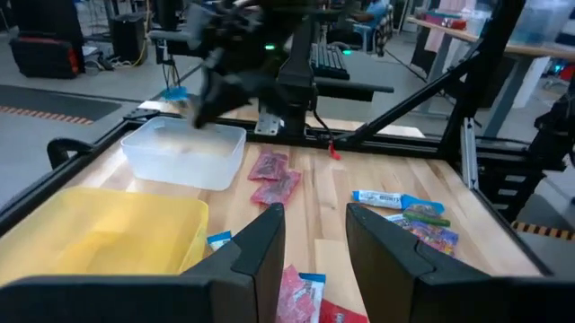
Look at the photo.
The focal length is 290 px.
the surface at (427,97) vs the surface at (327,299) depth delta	26 cm
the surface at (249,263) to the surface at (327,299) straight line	31 cm
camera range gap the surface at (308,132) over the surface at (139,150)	22 cm
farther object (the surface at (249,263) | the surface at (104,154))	The surface at (104,154)
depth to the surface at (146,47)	413 cm
